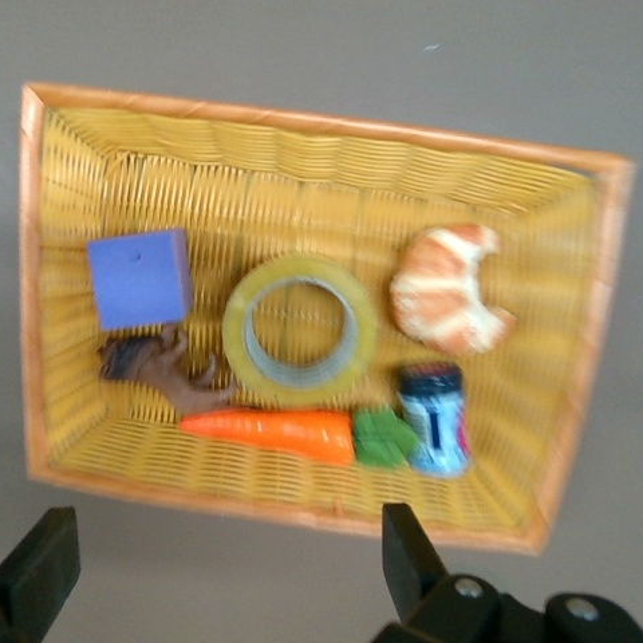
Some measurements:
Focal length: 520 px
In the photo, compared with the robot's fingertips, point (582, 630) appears lower.
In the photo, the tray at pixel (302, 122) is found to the right of the gripper.
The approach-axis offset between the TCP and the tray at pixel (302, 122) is 17.9 cm.
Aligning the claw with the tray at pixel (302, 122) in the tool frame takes 3.5 cm to the right and 16.6 cm up.
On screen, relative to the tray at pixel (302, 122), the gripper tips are lower.
